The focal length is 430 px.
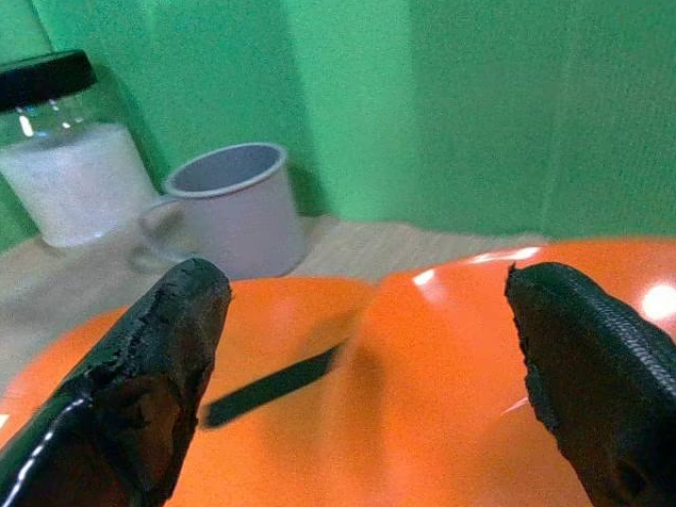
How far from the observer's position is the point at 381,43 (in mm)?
260

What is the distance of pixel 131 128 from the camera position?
39.1 cm

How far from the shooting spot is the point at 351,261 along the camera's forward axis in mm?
300

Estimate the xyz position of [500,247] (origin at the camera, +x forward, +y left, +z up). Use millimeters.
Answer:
(285, -109, 4)

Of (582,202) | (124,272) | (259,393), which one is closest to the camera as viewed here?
(259,393)

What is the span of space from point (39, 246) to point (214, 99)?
0.740ft

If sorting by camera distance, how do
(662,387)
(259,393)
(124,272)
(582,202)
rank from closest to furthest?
(662,387)
(259,393)
(582,202)
(124,272)

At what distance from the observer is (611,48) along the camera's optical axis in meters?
0.209

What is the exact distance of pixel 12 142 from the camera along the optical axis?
343 mm

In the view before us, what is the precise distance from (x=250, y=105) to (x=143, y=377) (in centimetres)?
30.6

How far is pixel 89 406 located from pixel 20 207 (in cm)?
45.6

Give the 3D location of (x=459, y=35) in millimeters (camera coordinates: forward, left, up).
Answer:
(237, -68, 122)

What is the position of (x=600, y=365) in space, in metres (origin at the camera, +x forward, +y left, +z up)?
(0.066, -0.041, -0.018)

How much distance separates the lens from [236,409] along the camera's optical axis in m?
0.204

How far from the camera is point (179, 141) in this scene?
1.303 ft

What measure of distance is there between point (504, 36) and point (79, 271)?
1.127 ft

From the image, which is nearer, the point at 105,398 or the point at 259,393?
the point at 105,398

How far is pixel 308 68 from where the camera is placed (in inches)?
11.56

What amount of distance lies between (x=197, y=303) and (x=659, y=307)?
0.568 feet

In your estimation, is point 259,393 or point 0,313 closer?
point 259,393

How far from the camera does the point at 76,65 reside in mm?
336

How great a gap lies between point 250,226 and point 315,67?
0.389ft

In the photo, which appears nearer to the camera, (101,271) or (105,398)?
(105,398)
